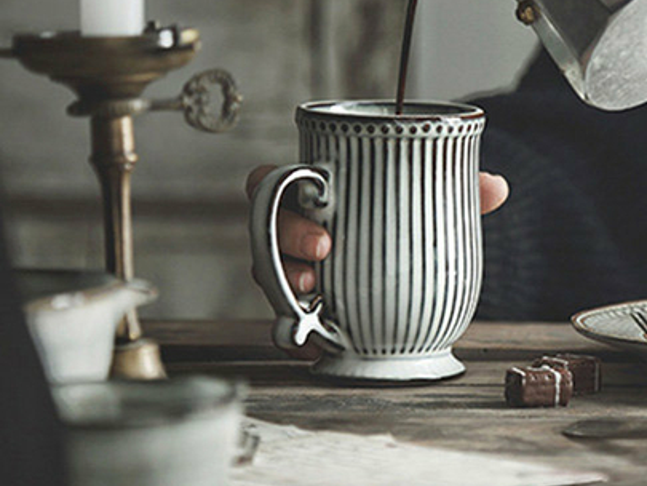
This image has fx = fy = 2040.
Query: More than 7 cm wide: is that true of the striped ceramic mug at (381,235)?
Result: yes
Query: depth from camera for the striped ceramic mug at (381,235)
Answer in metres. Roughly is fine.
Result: 1.00 m
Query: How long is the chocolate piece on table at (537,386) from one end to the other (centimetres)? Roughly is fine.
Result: 3 cm
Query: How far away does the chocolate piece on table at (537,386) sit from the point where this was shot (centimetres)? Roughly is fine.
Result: 98 cm
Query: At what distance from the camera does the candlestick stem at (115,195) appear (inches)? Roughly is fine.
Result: 39 in
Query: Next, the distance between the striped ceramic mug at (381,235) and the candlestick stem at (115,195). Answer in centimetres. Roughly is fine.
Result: 13 cm
